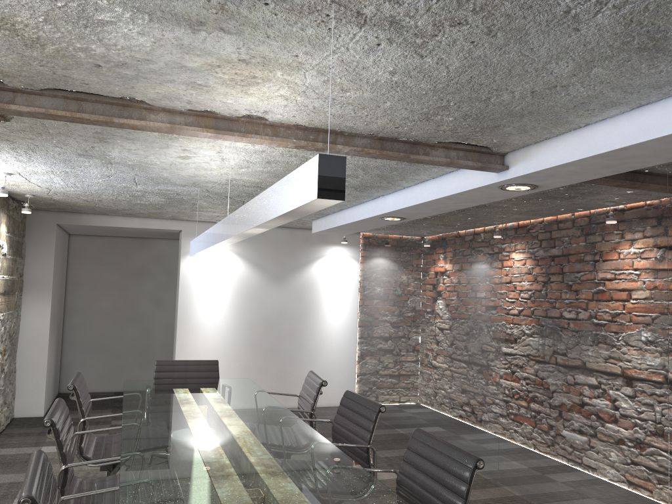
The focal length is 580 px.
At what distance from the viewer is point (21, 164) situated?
3.76 meters

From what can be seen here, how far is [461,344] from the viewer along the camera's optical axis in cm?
499

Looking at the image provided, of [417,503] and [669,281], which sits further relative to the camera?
[669,281]

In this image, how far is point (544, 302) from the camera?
159 inches

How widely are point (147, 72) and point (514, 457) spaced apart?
3.62 metres

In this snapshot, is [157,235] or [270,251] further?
[157,235]

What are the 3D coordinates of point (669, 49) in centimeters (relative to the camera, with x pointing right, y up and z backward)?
(99, 60, -172)

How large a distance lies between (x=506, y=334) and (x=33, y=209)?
487 cm

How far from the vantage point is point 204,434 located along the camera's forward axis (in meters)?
2.75

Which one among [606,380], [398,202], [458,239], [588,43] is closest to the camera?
[588,43]

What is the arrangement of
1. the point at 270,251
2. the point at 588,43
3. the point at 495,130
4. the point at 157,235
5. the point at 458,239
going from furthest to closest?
the point at 157,235, the point at 270,251, the point at 458,239, the point at 495,130, the point at 588,43

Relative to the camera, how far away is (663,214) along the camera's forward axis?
3.17 meters

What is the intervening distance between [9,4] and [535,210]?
350 centimetres

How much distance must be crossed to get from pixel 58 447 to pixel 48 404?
4567mm

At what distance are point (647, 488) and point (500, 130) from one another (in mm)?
2137

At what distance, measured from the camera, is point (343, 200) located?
1446 millimetres

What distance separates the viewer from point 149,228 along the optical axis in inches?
255

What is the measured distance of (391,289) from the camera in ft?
20.9

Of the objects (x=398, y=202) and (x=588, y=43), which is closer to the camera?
(x=588, y=43)

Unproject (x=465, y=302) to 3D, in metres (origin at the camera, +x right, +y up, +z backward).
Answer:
(1.11, -0.43, -4.96)

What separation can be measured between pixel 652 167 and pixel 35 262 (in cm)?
570

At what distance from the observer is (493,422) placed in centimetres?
450

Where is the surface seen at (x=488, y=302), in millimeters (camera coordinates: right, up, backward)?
(1219, -401, -4650)
